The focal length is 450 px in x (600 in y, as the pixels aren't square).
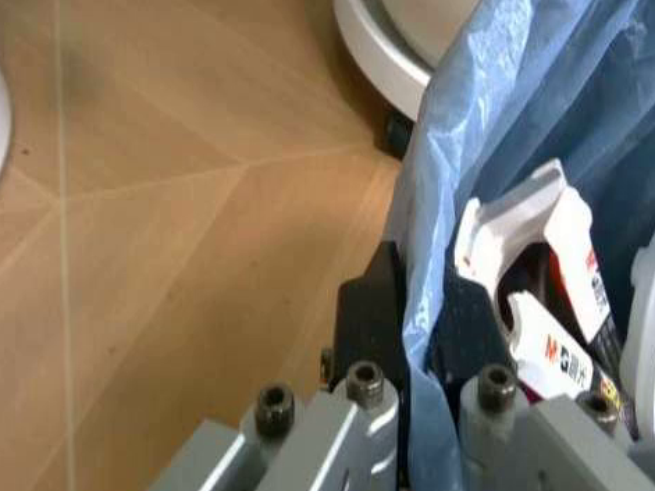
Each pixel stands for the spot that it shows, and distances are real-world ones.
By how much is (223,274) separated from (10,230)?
0.214 meters

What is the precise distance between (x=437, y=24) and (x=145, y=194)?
0.349 m

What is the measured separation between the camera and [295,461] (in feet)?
0.244

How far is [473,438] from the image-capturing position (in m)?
0.086

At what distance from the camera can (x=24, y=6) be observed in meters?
0.614

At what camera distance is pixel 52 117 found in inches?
21.65

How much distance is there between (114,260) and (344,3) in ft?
1.169

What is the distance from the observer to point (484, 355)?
0.324ft

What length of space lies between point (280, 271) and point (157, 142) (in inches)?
7.57

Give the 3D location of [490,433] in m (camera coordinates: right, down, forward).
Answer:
(0.031, 0.027, 0.083)

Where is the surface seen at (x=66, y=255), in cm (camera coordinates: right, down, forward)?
(-26.6, 0.8, 48.3)

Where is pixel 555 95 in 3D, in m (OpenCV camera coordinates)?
(0.086, -0.043, 0.164)

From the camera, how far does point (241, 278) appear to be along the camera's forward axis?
0.499 metres

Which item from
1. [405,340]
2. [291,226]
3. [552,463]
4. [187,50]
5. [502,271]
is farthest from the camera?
[187,50]

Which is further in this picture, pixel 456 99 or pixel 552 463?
pixel 456 99

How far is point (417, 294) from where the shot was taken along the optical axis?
10.3 centimetres

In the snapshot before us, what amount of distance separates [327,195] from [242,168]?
0.105 metres

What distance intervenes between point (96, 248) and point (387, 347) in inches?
18.31

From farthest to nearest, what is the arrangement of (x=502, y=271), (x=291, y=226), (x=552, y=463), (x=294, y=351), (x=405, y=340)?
(x=291, y=226), (x=294, y=351), (x=502, y=271), (x=405, y=340), (x=552, y=463)

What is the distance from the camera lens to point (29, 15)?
0.608 meters

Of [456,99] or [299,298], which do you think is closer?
[456,99]

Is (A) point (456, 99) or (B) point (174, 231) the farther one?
(B) point (174, 231)

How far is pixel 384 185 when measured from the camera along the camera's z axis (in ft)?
1.897
